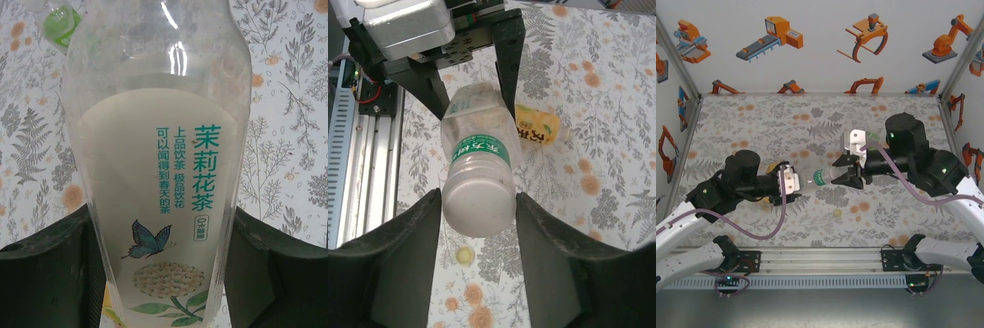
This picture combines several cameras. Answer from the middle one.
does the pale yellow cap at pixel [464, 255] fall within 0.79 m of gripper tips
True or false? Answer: True
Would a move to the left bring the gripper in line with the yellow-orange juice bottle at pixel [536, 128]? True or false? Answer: False
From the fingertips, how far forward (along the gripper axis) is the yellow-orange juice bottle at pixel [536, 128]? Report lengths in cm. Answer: 29.7
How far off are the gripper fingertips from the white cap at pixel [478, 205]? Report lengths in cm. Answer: 1.1
